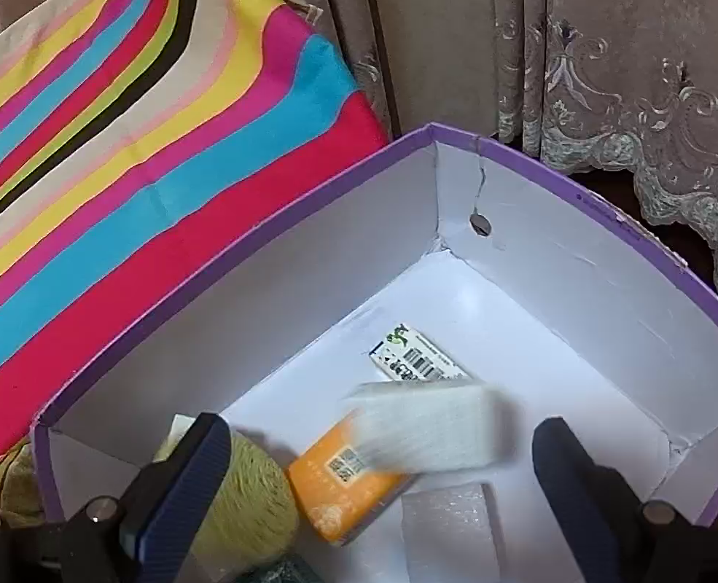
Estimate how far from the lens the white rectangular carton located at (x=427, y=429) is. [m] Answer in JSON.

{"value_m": 0.227}

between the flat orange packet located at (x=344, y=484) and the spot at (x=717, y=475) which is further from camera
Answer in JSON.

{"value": "flat orange packet located at (x=344, y=484)"}

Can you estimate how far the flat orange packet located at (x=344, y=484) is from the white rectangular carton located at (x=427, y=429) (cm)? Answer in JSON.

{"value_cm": 5.6}

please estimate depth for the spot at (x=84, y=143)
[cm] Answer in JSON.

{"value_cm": 38.7}

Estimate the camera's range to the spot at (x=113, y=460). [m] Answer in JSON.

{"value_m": 0.249}

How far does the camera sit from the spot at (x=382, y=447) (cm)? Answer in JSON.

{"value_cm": 23.0}

